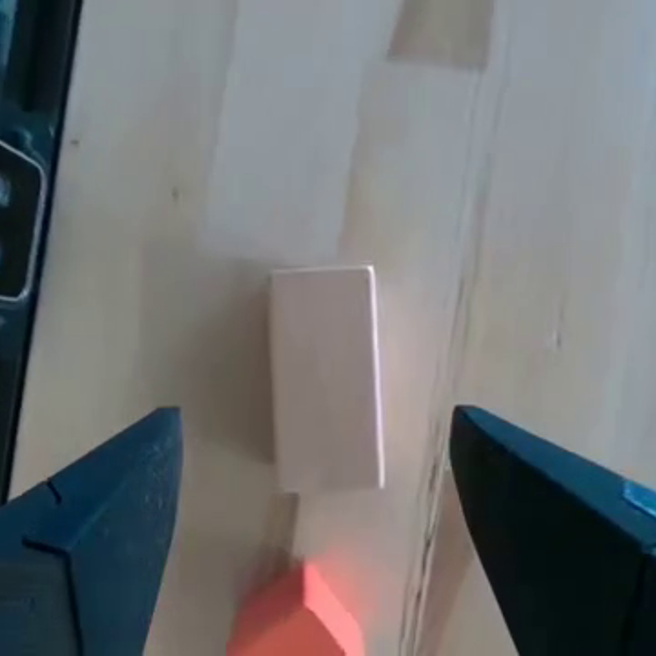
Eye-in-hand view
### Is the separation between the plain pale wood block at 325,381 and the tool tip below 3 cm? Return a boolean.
false

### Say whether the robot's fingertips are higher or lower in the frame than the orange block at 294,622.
Higher.

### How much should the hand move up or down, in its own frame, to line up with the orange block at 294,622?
Down 0.074 m.

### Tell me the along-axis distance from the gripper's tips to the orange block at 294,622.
About 0.025 m.

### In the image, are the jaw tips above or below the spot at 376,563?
Above.

